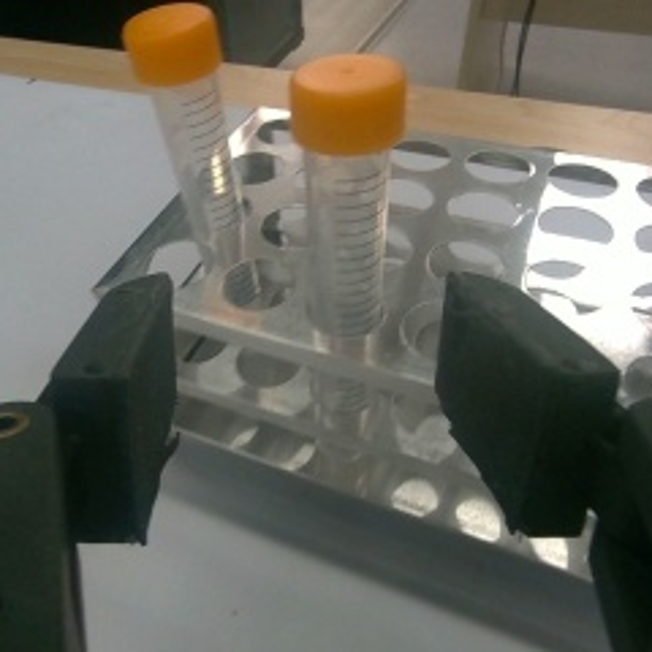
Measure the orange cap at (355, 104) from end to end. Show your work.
Actual size ≈ 1.9 cm
Endpoints: (292, 104), (403, 104)
Apparent size = 403 − 292 = 111 px
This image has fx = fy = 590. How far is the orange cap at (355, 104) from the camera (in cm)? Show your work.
Distance from the camera = focal length × actual size / apparent size = 590 × 1.9 / 111 = 10.1 cm
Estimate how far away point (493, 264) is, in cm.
14.6
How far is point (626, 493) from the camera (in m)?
0.068
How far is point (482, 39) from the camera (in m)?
1.380
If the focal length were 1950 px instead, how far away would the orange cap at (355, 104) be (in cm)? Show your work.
Distance from the camera = focal length × actual size / apparent size = 1950 × 1.9 / 111 = 33.4 cm
